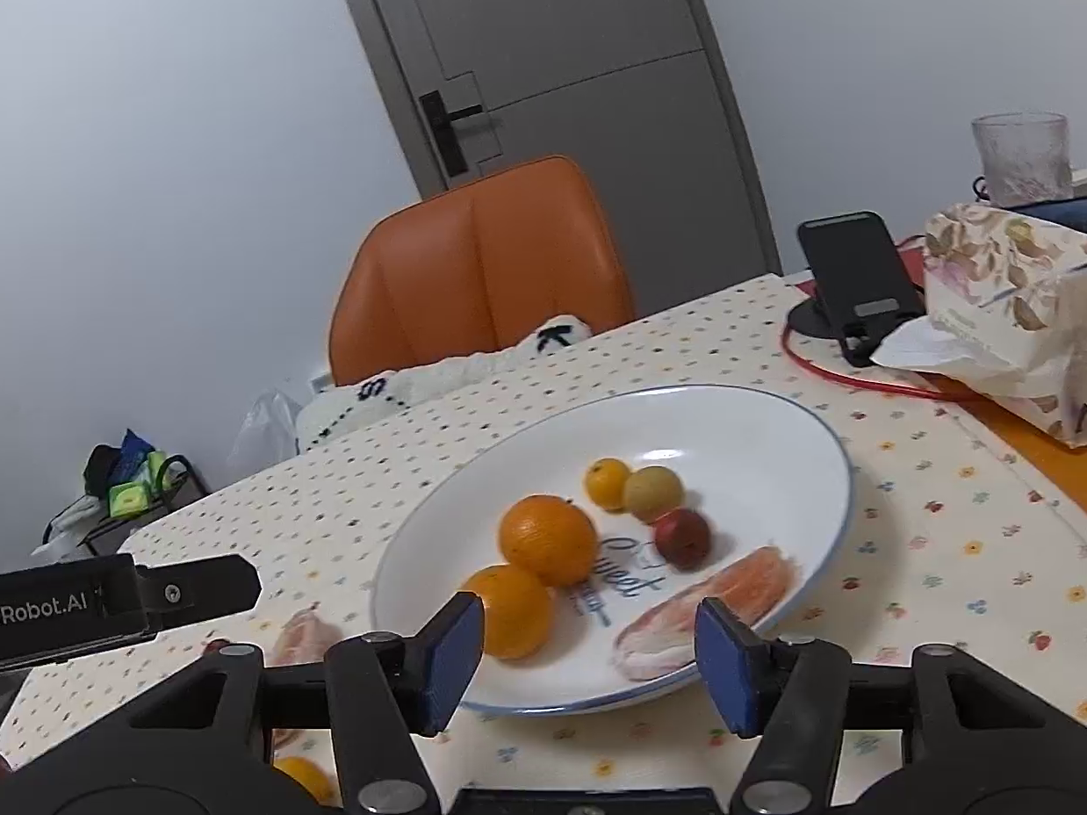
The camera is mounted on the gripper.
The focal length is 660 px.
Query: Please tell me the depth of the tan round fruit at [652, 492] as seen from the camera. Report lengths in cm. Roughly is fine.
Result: Maybe 30 centimetres.
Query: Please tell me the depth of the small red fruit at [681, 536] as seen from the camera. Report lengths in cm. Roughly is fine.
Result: Maybe 26 centimetres.
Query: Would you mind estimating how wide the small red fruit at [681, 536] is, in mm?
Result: Best guess: 26 millimetres.
